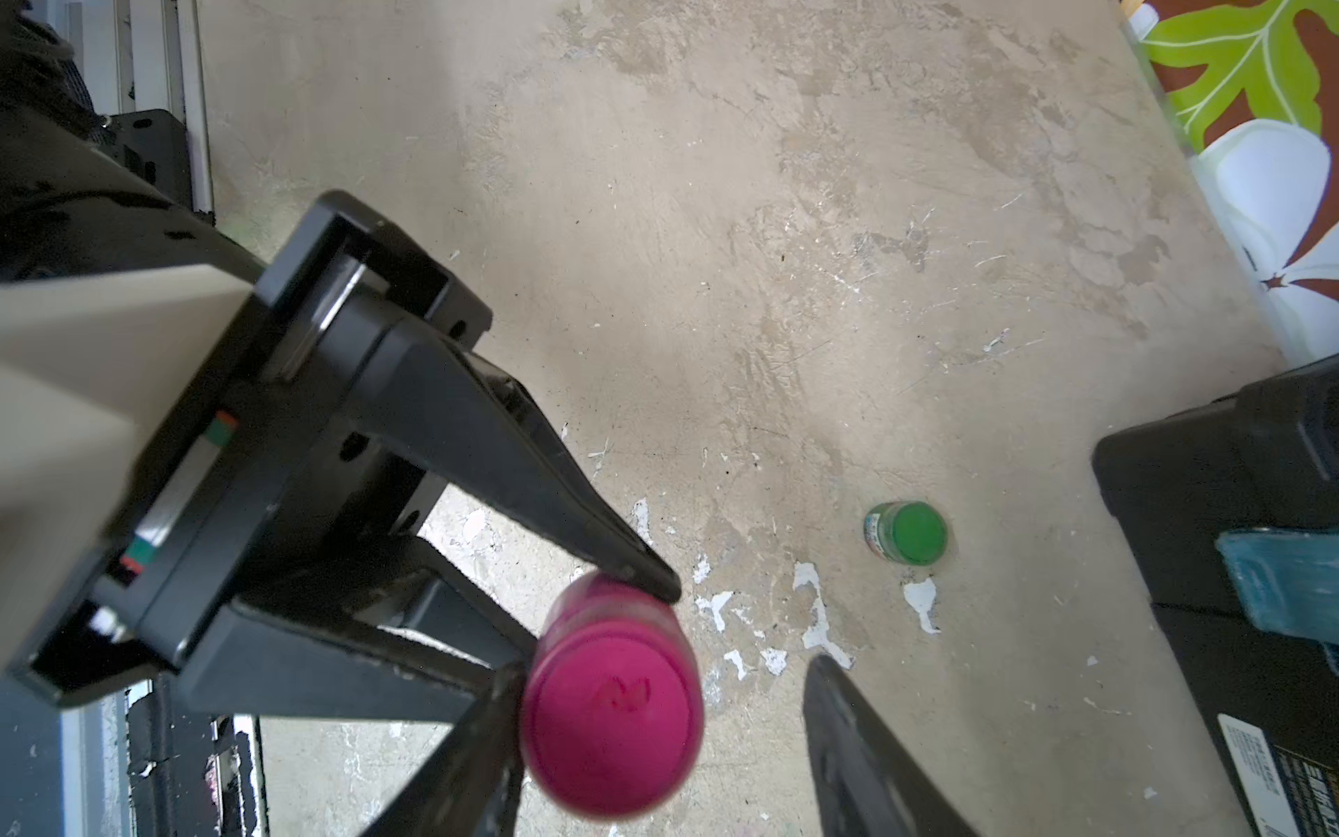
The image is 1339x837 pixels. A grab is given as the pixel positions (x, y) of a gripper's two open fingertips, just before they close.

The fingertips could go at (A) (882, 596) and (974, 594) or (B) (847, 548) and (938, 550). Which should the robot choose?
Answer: B

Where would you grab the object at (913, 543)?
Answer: [[888, 485], [895, 581]]

